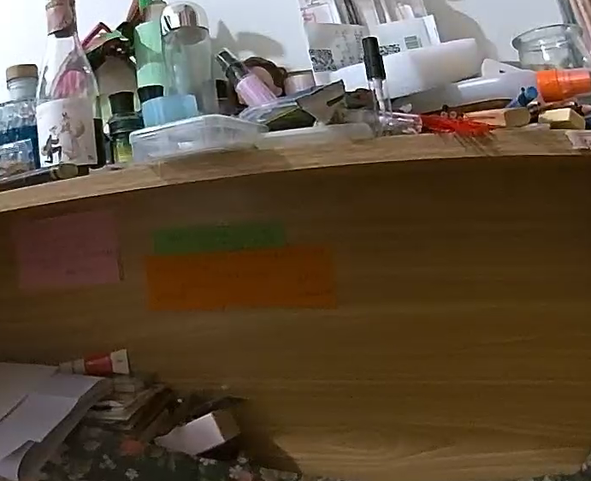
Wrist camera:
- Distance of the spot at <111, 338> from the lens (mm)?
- around 582 mm
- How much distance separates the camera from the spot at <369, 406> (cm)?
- around 53.9 cm
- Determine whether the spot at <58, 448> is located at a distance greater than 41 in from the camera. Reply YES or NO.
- NO
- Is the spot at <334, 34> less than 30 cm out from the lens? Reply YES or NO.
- NO
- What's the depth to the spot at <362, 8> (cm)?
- around 46.3 cm
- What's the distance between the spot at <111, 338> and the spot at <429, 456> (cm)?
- around 38.9 cm
